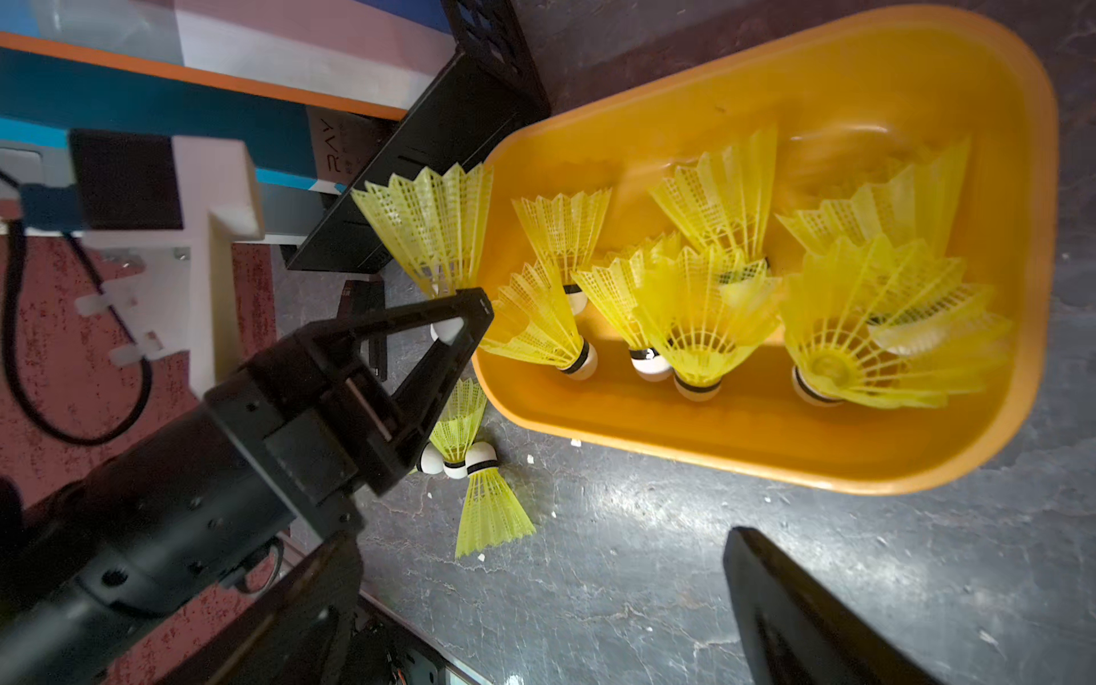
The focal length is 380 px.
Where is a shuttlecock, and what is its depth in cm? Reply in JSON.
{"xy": [561, 222], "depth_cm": 22.6}
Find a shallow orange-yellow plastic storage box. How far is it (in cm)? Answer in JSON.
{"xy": [877, 87], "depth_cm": 15.7}
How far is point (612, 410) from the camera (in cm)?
23.7
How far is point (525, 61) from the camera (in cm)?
27.7
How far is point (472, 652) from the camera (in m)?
0.378
